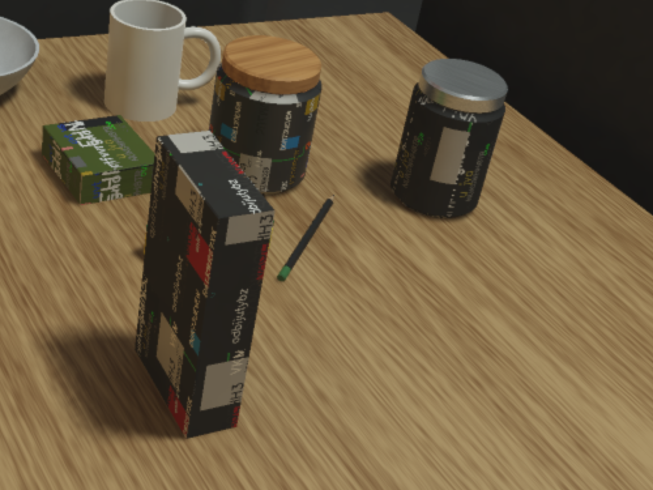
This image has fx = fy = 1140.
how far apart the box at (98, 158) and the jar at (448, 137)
28.2 cm

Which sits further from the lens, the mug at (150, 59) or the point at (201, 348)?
the mug at (150, 59)

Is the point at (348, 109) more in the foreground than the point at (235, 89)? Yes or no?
no

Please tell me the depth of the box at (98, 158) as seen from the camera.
90.6 cm

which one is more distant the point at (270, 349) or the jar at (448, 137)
the jar at (448, 137)

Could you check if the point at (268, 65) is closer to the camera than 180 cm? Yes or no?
yes

